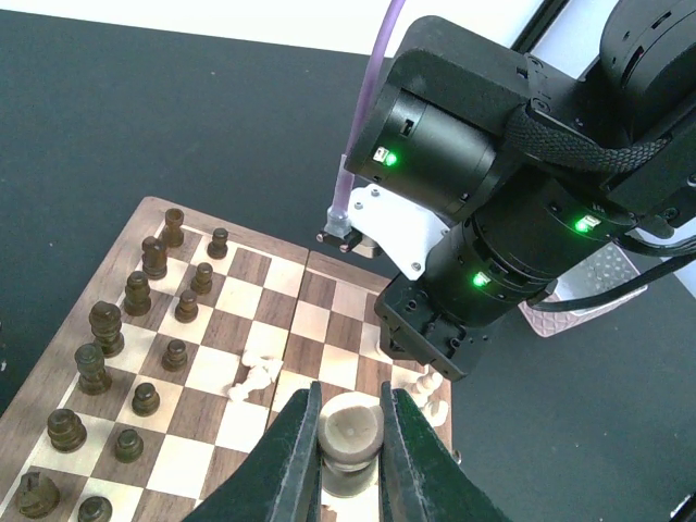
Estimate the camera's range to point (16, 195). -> ~33.2 centimeters
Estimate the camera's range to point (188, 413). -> ~26.9 centimeters
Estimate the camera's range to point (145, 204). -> ~34.4 centimeters
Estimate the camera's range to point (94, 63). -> ~44.7 centimeters
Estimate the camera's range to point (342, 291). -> ~36.7 centimeters
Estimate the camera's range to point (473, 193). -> ~17.4 centimeters
